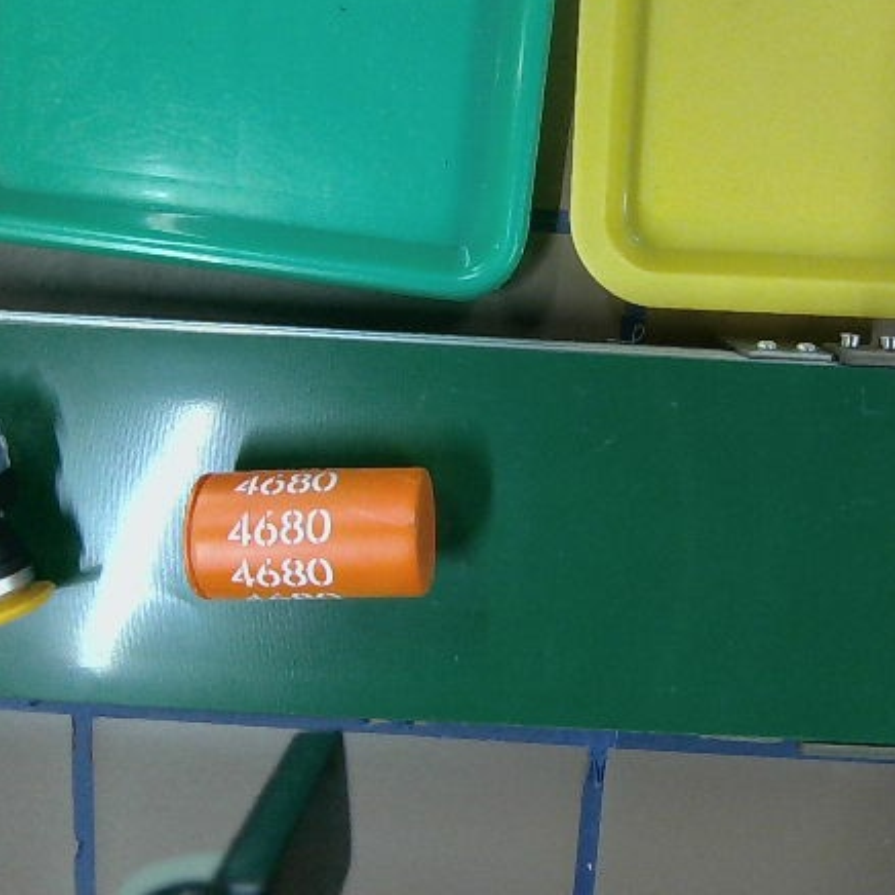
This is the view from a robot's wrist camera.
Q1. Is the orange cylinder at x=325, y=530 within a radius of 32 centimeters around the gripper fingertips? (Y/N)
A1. Y

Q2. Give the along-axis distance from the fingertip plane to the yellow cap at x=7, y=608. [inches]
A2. 7.5

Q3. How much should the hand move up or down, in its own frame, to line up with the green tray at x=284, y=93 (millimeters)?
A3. up: 165

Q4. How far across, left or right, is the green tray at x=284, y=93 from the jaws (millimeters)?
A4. left: 129

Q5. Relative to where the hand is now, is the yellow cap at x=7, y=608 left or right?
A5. left

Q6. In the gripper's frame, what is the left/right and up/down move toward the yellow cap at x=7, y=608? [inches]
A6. left: 8.6 / down: 1.4

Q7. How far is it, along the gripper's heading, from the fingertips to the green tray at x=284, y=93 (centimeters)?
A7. 25.4

